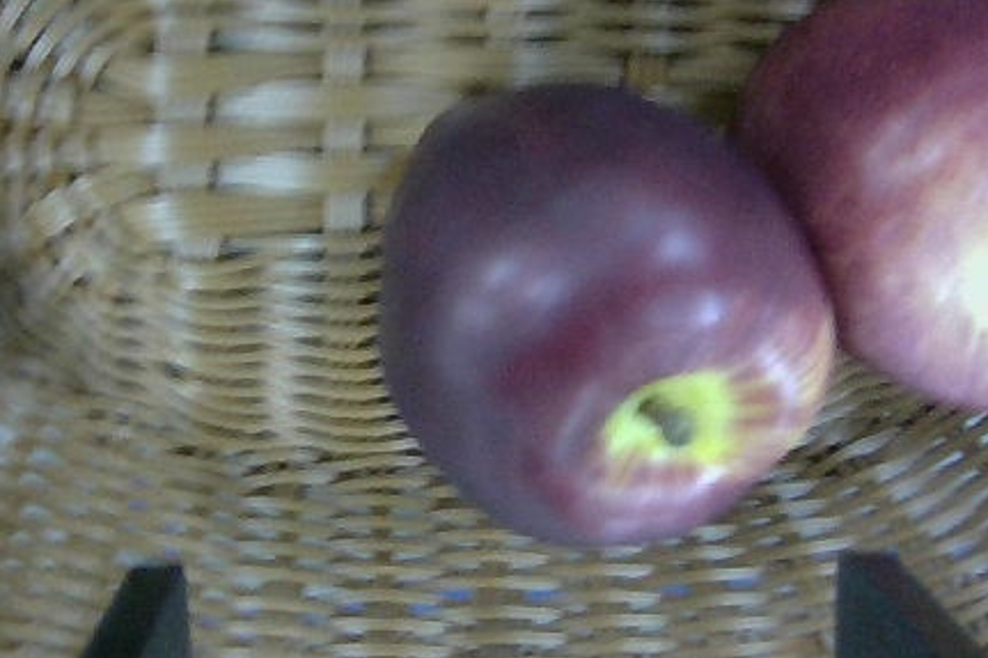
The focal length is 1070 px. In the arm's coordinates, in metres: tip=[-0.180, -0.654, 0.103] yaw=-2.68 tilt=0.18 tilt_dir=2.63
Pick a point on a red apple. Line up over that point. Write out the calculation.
Red apple: pixel (608, 326)
Going straight down, the gripper lands at: (484, 514)
Gap right in the image ≈ 0.017 m
Gap up in the image ≈ 0.037 m
Image right, in the arm's axes = (cos(yaw), sin(yaw)) = (cos(-2.68), sin(-2.68)) = (-0.895, -0.445)
Image up, in the arm's axes = (-sin(yaw), cos(yaw)) = (0.445, -0.895)
Move = gap right × image right + gap up × image up = 0.017 × (-0.895, -0.445) + 0.037 × (0.445, -0.895) = (0.001, -0.041) m
Goal = tip + move = (-0.180, -0.654) + (0.001, -0.041) = (-0.179, -0.695) m
Length of the move = √(0.001² + (-0.041)²) = 0.041 m
Lined up to begin with (within 0.02 m)? 0.041 ≥ 0.02, so no
